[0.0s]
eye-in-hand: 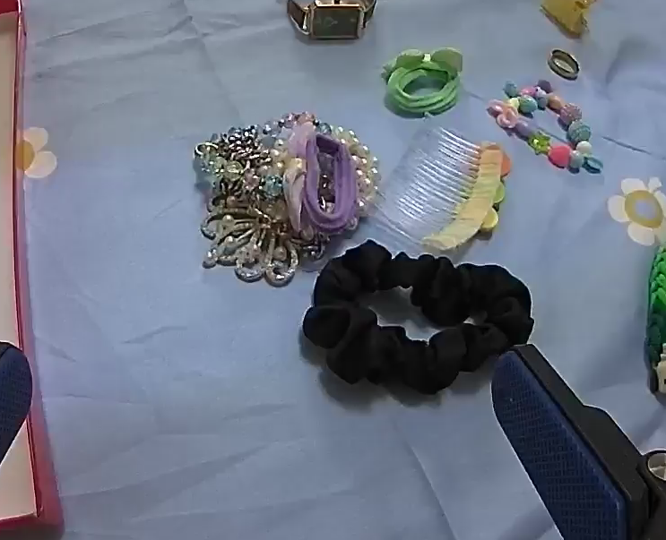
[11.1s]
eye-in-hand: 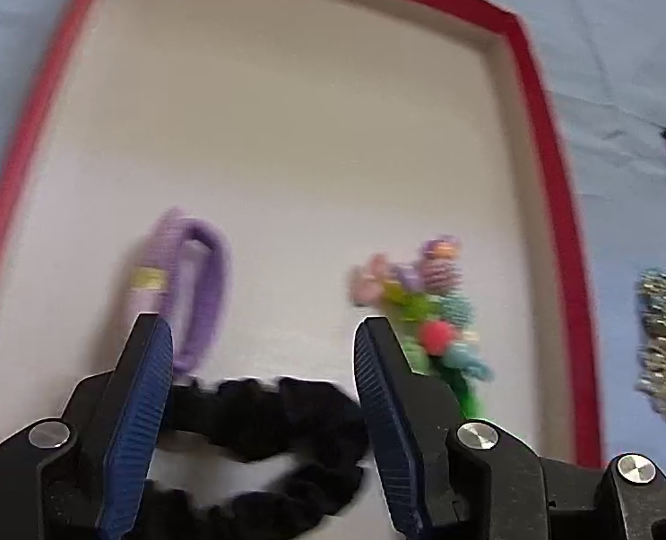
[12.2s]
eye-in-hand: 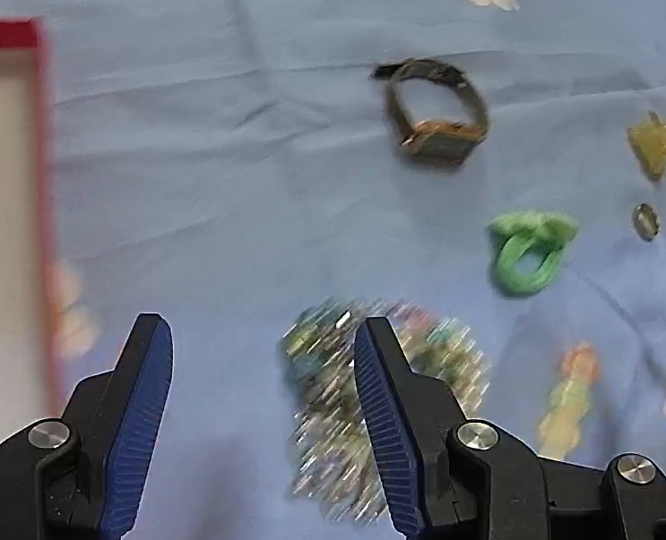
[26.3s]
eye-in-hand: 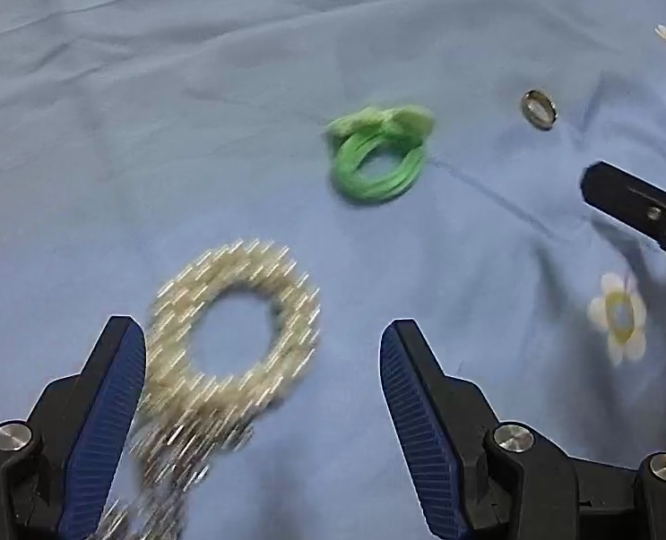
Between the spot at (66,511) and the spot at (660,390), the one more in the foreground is the spot at (66,511).
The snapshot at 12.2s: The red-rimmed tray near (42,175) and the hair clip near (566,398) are 24.2 cm apart.
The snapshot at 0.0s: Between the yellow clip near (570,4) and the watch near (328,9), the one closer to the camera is the watch.
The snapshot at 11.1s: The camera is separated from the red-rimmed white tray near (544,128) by 24.8 cm.
